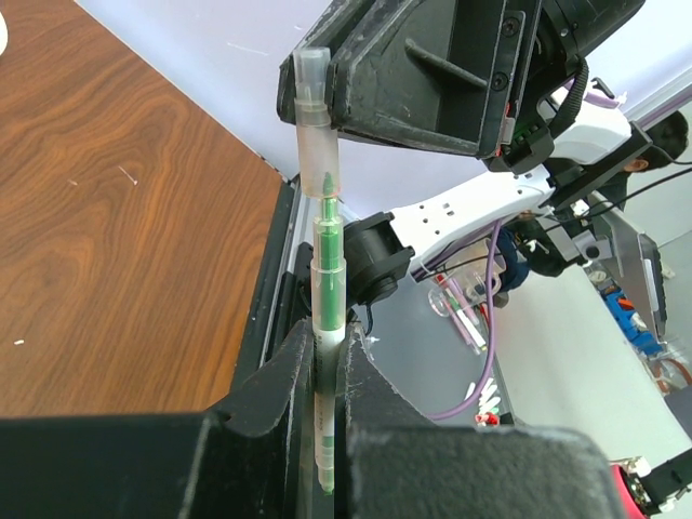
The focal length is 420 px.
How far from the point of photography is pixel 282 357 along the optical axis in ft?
0.350

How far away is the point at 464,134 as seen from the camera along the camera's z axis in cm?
15.0

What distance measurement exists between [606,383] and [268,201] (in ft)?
7.523

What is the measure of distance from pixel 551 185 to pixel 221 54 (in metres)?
0.502

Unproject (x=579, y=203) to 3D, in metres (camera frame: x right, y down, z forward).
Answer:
(0.423, -0.111, 0.782)

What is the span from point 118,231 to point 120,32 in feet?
1.236

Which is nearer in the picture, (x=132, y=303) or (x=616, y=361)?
(x=132, y=303)

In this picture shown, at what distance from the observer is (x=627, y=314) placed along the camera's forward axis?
7.926 ft

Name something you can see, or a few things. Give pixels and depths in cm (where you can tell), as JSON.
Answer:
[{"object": "clear cap", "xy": [314, 119]}, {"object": "desk", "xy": [108, 215], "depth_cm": 39.1}, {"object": "green pen", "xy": [327, 281], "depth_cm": 11.1}]

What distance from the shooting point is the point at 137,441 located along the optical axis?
3.2 cm

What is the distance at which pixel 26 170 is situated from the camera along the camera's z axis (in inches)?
13.91

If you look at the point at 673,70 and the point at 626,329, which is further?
the point at 626,329

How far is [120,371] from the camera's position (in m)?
0.321

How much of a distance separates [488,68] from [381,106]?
2.42 inches

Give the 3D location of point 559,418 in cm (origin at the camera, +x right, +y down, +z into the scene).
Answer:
(112.4, 84.8, 227.2)

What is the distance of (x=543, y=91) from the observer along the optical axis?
0.843ft

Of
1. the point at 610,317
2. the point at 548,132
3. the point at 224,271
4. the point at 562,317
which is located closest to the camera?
the point at 548,132

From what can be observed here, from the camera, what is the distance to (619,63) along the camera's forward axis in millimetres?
627
